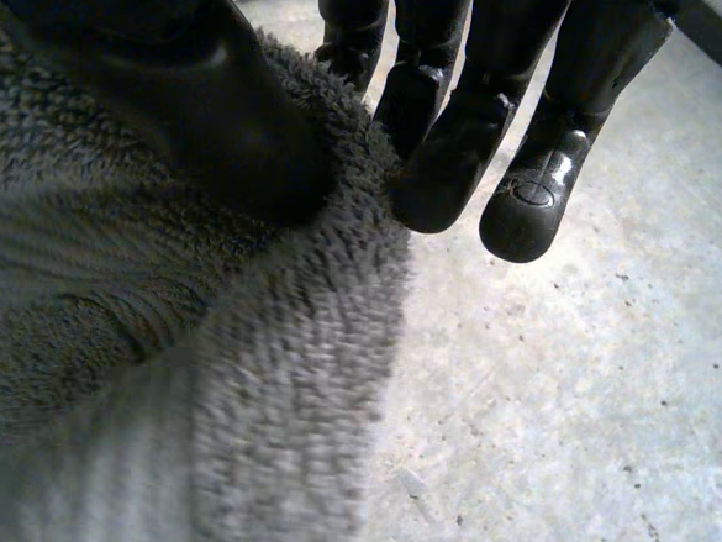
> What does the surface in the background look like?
It is a pale, speckled surface that looks like concrete.
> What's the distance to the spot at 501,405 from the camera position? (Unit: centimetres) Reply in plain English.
About 69.0 cm.
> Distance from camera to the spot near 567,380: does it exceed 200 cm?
no
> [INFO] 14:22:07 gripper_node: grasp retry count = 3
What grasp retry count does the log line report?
3 retries
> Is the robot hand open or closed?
Partly closed, pinching fabric
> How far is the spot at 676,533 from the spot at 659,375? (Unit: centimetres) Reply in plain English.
roughly 22.3 cm
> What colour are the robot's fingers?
Black
